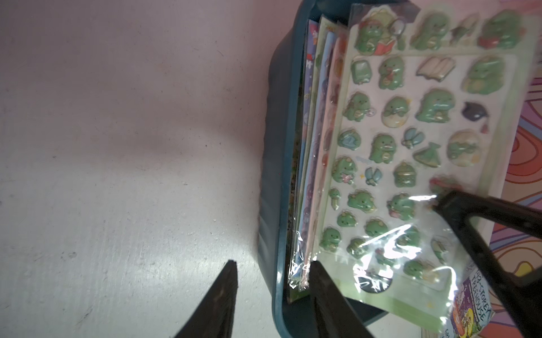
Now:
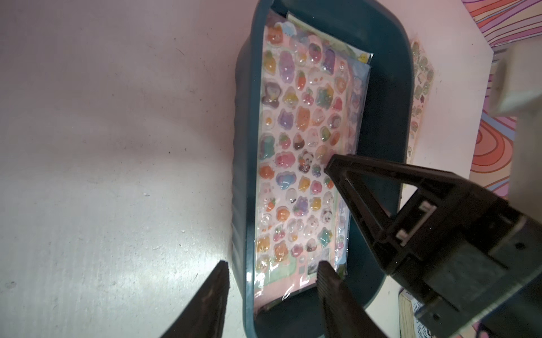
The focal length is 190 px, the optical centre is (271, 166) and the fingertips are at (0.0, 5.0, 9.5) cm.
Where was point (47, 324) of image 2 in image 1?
[98, 293]
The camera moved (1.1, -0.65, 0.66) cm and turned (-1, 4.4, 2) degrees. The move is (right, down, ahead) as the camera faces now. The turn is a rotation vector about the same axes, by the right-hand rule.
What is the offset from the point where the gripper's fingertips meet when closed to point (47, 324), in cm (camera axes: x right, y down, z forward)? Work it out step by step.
In image 1: (98, 293)
Lens distortion: small
Without the rotation = (98, 293) rotated by (1, -4.4, -2) degrees = (77, 304)
Disparity in x = 77 - 47 = 30 px
Pixels from centre = 77 - 271 = -194 px
Depth = (focal length · move right - pixels from centre · move ahead) / disparity = (190 · 1.1 - (-194) · 0.66) / 30 = (209 - (-128.04)) / 30 = 337.04 / 30 = 11.2 cm
Right of the camera ≈ -13.3 cm
Down from the camera ≈ 8.8 cm
From the fingertips = (right, down, depth) - fingertips = (-13.3, 8.8, 11.2) - (0.0, 5.0, 9.5) = (-13.3, 3.8, 1.7) cm
Between the fingers? no
